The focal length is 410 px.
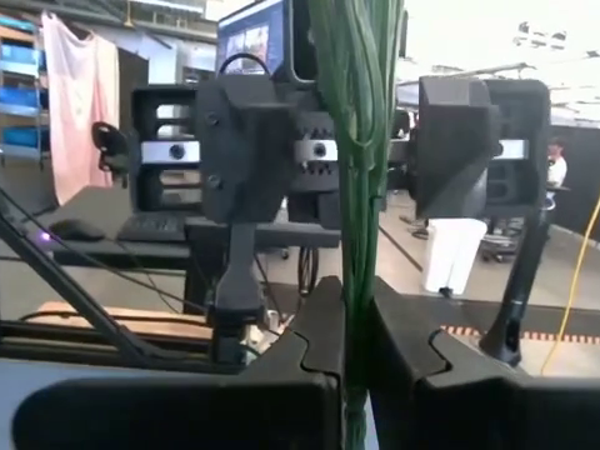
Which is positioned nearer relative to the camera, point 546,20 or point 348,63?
point 348,63

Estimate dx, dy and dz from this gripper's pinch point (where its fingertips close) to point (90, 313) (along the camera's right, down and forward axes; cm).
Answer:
(-32.9, 11.3, 50.7)

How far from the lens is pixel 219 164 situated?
174 mm

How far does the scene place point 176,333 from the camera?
2.380 ft

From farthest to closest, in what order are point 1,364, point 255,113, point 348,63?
1. point 1,364
2. point 255,113
3. point 348,63

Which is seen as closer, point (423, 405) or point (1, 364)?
point (423, 405)

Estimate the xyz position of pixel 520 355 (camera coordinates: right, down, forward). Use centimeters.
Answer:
(150.0, 88.8, 267.9)

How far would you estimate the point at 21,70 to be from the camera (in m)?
4.076

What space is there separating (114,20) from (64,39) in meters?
0.881

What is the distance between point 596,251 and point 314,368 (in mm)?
6470

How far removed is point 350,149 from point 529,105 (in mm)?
126

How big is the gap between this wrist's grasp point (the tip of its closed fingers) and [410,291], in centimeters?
341.1

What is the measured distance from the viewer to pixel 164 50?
418.8 centimetres

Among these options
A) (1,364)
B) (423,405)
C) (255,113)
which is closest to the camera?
(423,405)

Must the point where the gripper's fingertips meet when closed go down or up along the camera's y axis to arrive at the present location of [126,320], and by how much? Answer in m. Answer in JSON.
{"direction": "down", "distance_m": 0.156}

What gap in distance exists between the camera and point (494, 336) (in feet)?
8.824

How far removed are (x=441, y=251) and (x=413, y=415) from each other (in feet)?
11.731

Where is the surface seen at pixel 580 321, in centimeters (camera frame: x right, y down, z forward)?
(240.4, 83.0, 335.4)

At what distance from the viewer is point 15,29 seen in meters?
3.990

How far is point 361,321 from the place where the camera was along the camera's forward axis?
94 mm

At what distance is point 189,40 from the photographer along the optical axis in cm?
418.3

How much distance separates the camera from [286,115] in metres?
0.163

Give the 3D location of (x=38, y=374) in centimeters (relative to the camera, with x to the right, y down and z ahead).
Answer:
(-38.2, 21.8, 59.6)

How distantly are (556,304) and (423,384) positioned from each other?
164.48 inches

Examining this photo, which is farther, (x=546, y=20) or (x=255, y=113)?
(x=546, y=20)

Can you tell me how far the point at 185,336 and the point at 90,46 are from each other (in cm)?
369.3

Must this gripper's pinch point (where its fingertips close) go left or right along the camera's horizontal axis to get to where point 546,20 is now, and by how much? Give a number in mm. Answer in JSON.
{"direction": "right", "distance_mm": 2327}
